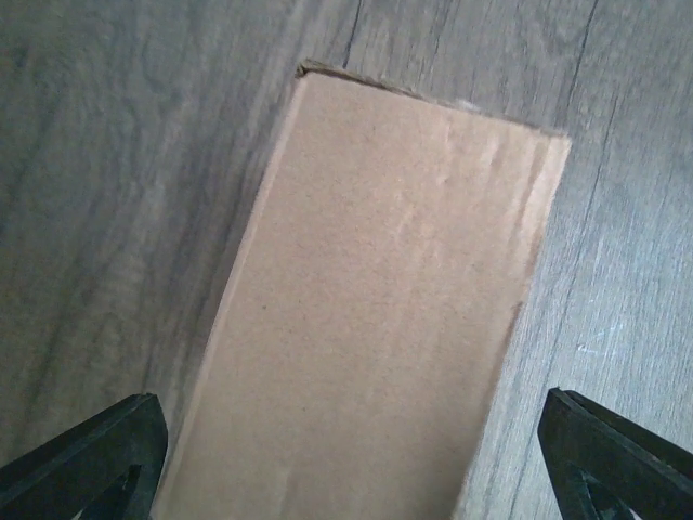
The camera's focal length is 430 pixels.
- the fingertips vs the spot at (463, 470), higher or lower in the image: higher
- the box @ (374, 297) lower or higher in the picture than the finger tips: higher
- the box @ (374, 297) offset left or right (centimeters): right: 0.4
